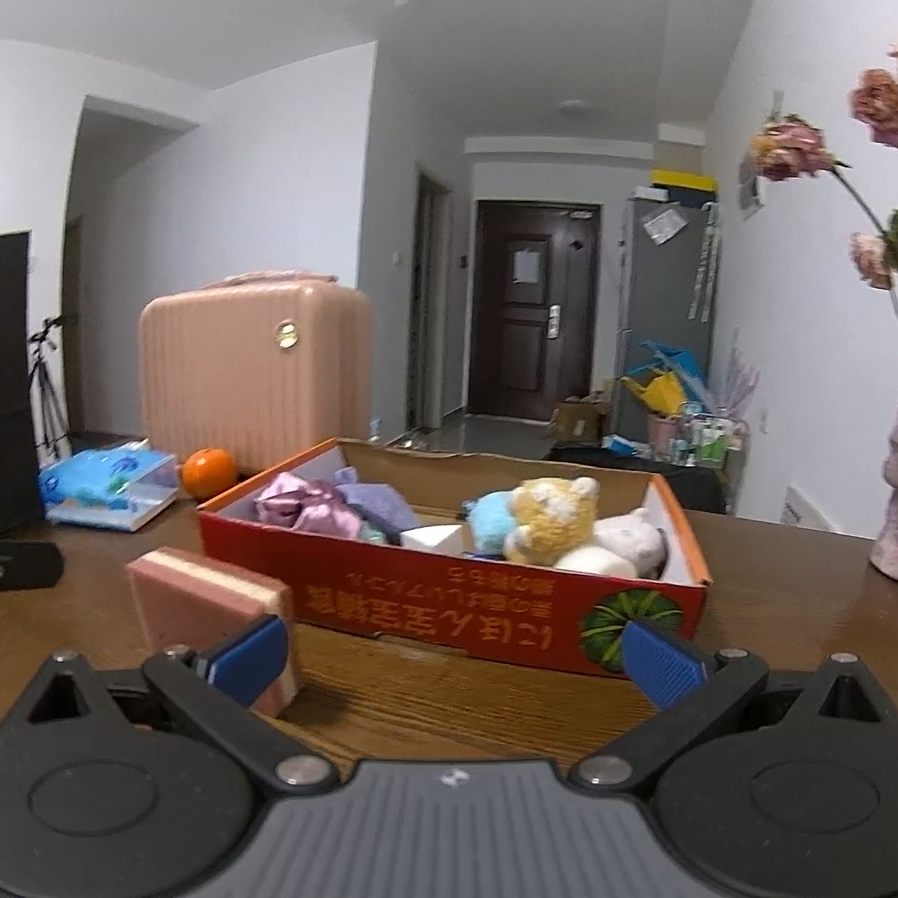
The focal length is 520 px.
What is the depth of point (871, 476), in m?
0.81
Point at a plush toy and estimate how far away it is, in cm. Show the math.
Location: (552, 512)
Endpoints: (513, 517), (593, 524)
Apparent size = sqrt((593 - 513)**2 + (524 - 517)**2) = 80 px
Physical size ~ 5.1 cm
Depth = focal length * physical size / apparent size = 520 * 5.1 / 80 = 33.1 cm
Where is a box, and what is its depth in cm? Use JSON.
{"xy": [549, 619], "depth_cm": 27.9}
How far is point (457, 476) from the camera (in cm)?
50.2
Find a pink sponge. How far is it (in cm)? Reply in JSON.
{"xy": [192, 599], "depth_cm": 22.8}
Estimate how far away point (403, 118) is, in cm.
265.1
